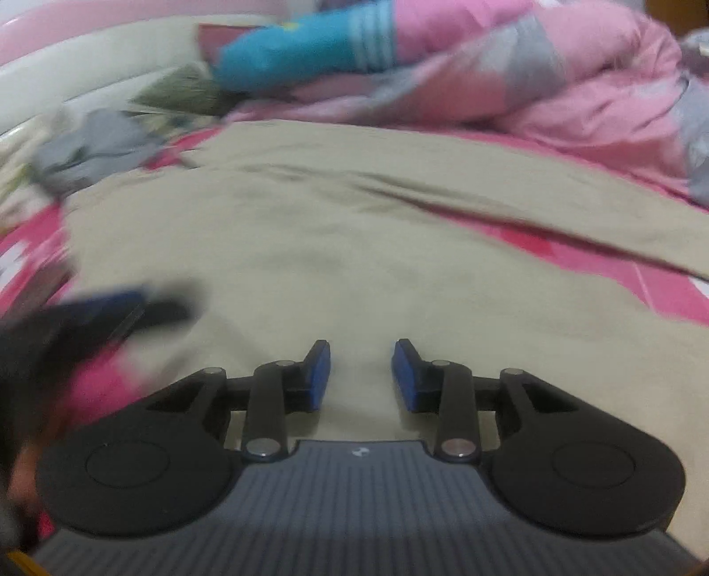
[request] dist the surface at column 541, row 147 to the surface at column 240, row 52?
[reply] around 647 mm
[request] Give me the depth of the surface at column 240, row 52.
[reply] around 591 mm
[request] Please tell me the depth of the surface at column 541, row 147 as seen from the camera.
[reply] around 457 mm
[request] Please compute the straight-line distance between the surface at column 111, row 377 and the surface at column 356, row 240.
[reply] around 194 mm
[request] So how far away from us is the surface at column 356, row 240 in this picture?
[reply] around 243 mm
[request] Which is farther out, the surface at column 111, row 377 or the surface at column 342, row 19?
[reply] the surface at column 342, row 19
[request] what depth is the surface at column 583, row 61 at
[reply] around 408 mm
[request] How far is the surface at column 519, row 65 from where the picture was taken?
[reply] around 436 mm
